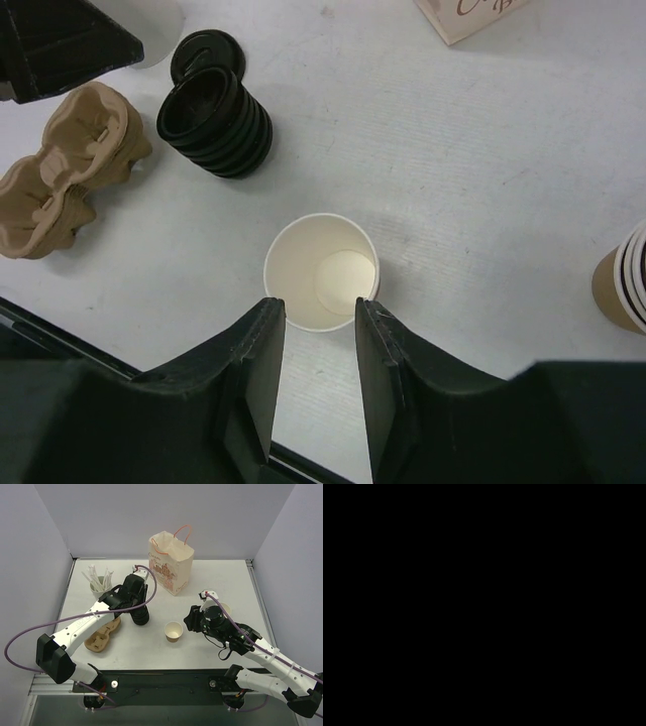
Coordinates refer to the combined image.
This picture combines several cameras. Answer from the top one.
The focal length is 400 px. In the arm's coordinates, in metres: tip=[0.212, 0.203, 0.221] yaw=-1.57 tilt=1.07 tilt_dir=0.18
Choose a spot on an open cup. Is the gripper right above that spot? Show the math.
Open cup: pixel (321, 273)
Going straight down, the gripper lands at: (390, 302)
Offset right in the image ≈ -0.065 m
Offset up in the image ≈ 0.028 m
Image right, in the arm's axes = (cos(yaw), sin(yaw)) = (cos(-1.57), sin(-1.57)) = (0.001, -1.000)
Image up, in the arm's axes = (-sin(yaw), cos(yaw)) = (1.000, 0.001)
Move = offset right · image right + offset up · image up = -0.065 · (0.001, -1.000) + 0.028 · (1.000, 0.001) = (0.028, 0.065) m
New position = tip + move = (0.212, 0.203) + (0.028, 0.065) = (0.240, 0.268) m
Distance to move = √(0.028² + 0.065²) = 0.071 m
Lined up (within 0.02 m)? 0.071 ≥ 0.02, so no
